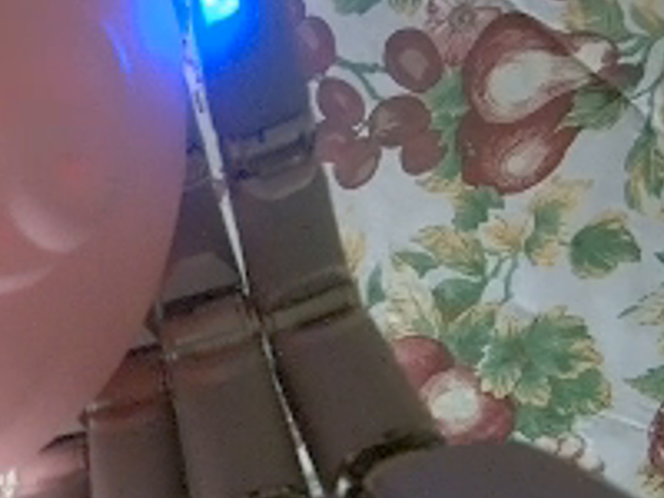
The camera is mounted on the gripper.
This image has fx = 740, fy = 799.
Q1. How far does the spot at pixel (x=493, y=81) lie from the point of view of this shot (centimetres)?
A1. 47.6

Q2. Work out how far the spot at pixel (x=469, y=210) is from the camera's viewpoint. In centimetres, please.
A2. 49.4

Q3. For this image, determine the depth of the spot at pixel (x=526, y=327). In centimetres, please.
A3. 51.2

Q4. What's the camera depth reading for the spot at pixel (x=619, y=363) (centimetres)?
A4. 52.0

